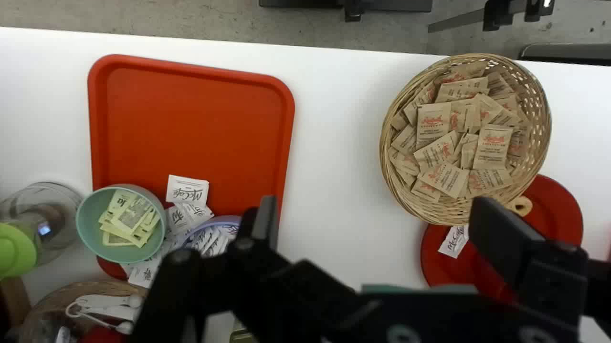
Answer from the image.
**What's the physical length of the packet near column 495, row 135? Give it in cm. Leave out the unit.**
6.2

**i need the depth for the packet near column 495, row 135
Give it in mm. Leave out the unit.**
482

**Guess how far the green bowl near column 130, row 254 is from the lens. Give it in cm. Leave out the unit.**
52.2

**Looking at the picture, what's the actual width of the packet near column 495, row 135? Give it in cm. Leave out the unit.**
4.0

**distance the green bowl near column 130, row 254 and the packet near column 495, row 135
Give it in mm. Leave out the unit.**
551

